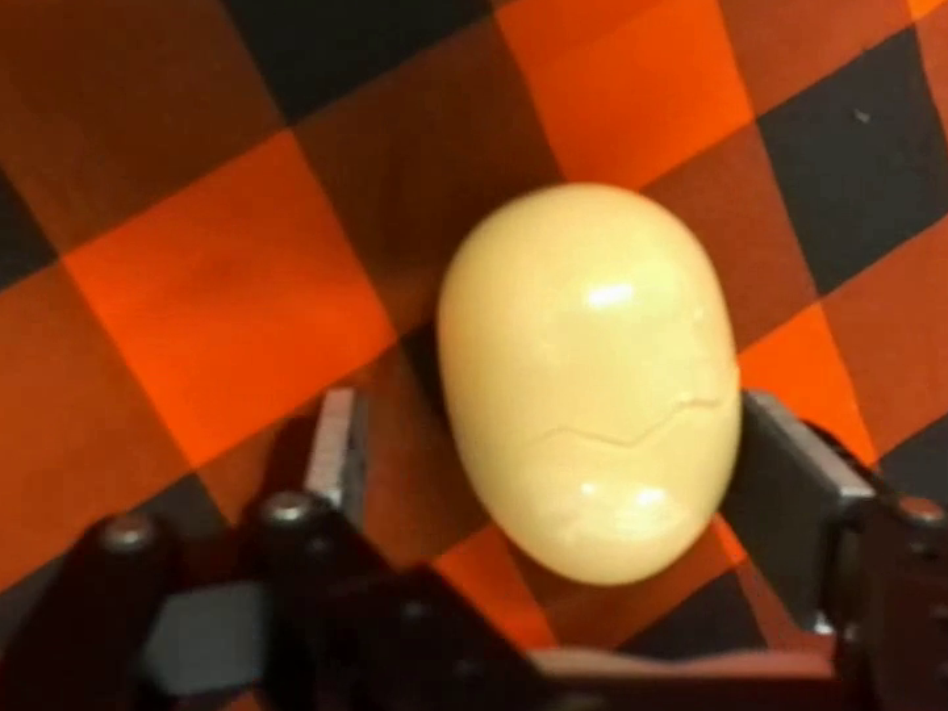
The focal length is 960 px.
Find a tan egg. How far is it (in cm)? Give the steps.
Pixel: (588, 351)
Endpoints: (553, 188), (632, 580)
Span in the image = sqrt((632 - 553)**2 + (580 - 188)**2) = 400 px
Real span ~ 5.8 cm
Depth = focal length * real span / span in the image = 960 * 5.8 / 400 = 13.9 cm
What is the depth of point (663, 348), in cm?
13.2
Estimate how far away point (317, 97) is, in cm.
15.4
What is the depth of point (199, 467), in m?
0.157
